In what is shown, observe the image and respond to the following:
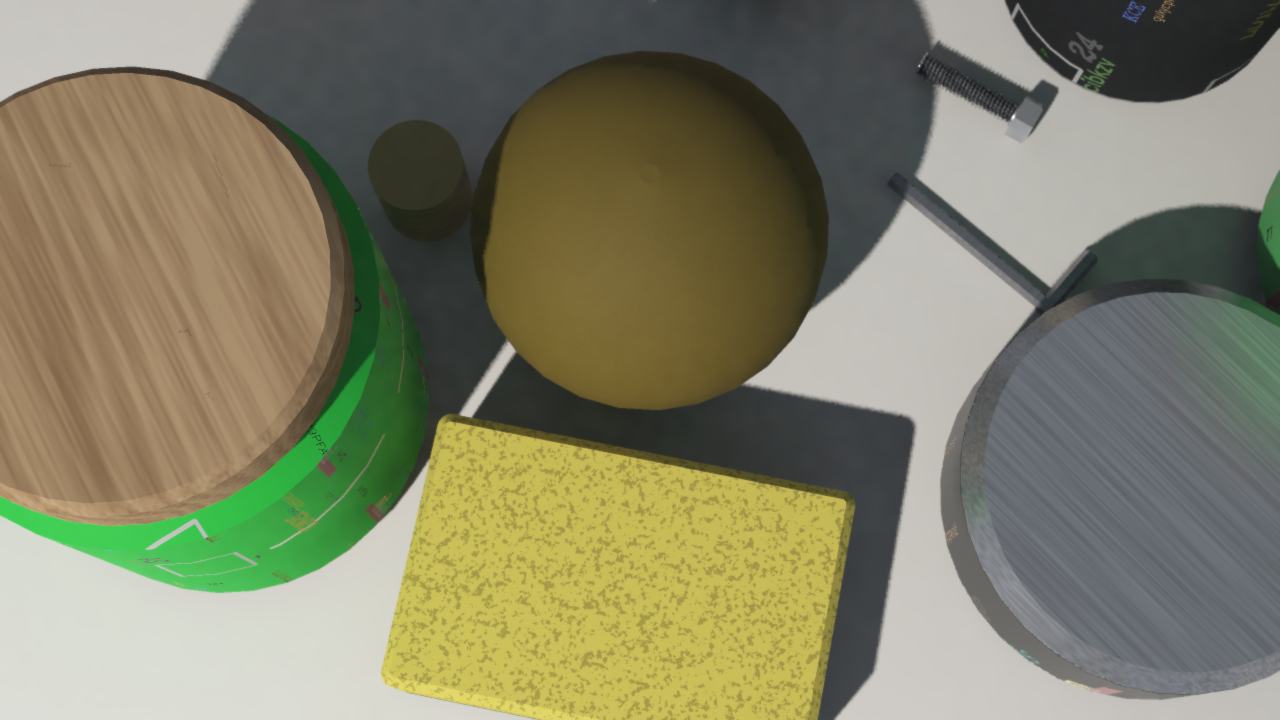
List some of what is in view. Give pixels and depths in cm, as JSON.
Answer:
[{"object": "hex key", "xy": [990, 256], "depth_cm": 40.3}, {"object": "can", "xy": [1127, 491], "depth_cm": 35.9}]

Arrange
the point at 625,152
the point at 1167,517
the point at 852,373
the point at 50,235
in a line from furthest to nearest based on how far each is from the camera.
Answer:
the point at 852,373 → the point at 1167,517 → the point at 625,152 → the point at 50,235

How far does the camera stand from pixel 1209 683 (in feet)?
1.158

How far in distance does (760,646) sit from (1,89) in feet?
0.713

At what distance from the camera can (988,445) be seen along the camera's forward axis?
36.1 cm

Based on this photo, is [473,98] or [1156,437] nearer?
[1156,437]

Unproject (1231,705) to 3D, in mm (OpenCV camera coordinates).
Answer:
(126, 74, 384)

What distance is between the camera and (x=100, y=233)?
0.303 m

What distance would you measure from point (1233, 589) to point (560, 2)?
199 mm

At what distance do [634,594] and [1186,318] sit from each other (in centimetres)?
12.6

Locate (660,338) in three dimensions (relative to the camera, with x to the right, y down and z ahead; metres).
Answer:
(0.004, -0.004, 0.341)

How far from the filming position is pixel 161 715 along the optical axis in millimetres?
384

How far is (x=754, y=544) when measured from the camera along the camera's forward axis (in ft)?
1.190

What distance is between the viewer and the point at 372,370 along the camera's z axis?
321mm

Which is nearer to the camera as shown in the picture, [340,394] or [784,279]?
[340,394]

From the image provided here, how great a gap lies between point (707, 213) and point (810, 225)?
2.6cm

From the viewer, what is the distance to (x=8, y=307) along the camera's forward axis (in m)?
0.301

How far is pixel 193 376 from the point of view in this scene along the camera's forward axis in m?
0.298
